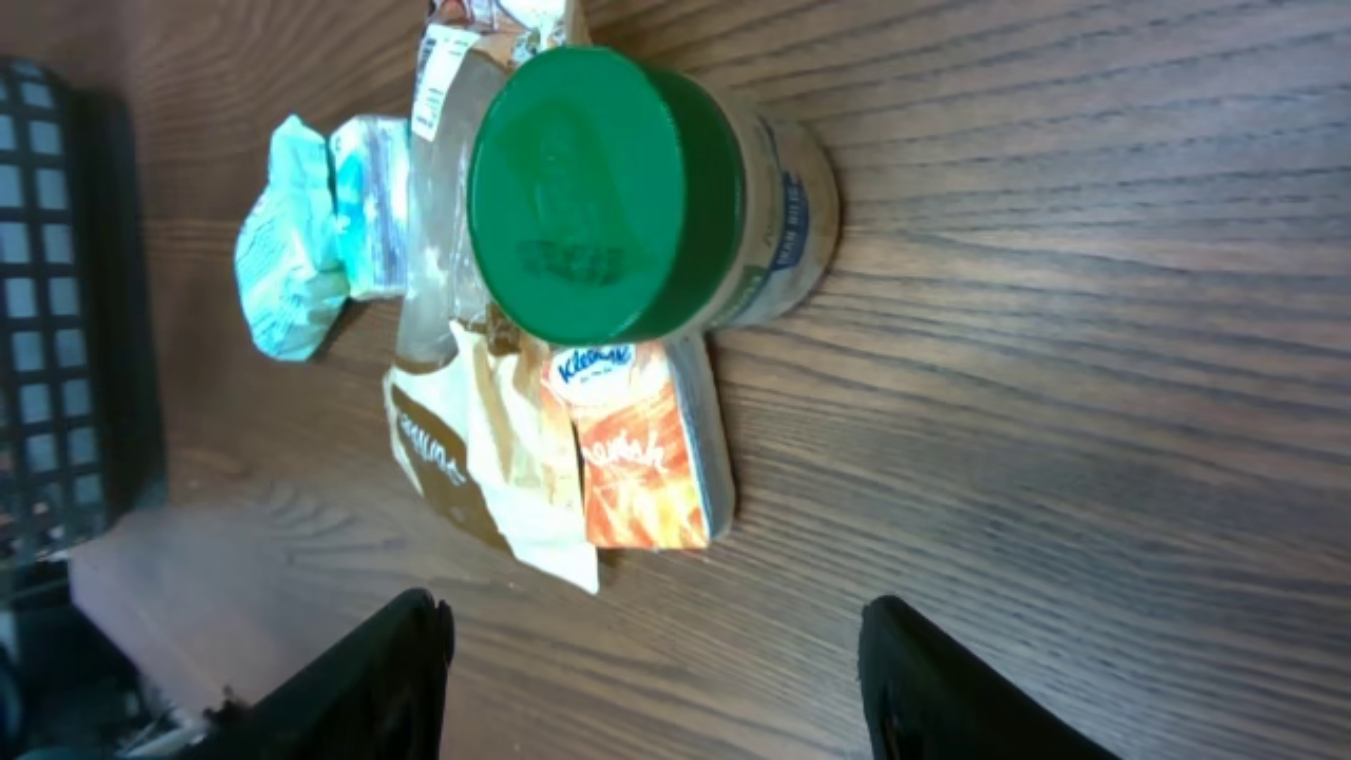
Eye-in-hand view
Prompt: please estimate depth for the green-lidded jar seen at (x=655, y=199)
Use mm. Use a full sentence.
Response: The z-distance from the camera to the green-lidded jar seen at (x=655, y=199) is 137 millimetres.

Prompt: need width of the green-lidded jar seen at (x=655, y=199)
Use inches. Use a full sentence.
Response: Width-wise, the green-lidded jar seen at (x=655, y=199) comes in at 2.2 inches.

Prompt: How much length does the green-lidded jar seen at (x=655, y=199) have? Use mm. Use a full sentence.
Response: The maximum extent of the green-lidded jar seen at (x=655, y=199) is roughly 97 millimetres.

